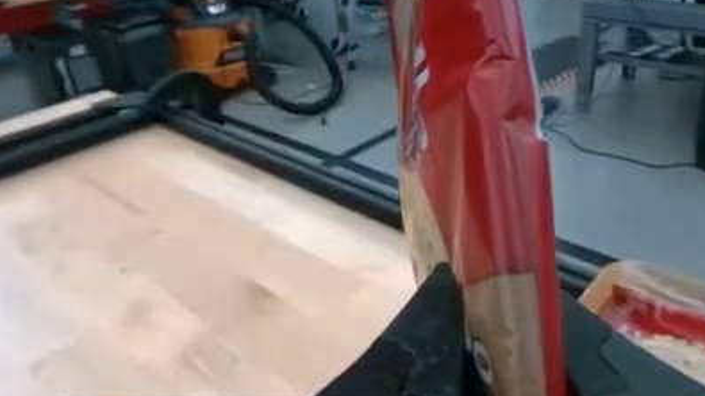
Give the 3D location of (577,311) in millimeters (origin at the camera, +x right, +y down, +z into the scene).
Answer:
(32, 16, 79)

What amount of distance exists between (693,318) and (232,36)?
2.92 meters

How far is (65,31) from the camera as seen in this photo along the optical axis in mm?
2583

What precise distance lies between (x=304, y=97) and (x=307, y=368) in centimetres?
267.7

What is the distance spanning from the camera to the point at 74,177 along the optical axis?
59.5 cm

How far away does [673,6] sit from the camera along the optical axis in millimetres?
2031

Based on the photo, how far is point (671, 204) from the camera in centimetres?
186.0

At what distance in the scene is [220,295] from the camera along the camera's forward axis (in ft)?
1.36

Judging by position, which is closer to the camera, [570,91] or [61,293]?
[61,293]

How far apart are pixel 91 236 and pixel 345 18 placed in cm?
305.2

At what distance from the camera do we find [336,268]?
1.400ft

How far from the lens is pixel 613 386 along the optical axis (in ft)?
0.19

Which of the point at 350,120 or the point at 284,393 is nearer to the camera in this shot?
the point at 284,393

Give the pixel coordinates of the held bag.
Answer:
(466, 129)

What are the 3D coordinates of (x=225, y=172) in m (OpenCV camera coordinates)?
(-0.121, -0.025, 0.578)

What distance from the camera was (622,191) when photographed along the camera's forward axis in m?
1.95

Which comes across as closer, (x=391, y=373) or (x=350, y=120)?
(x=391, y=373)

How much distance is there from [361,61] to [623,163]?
5.719ft
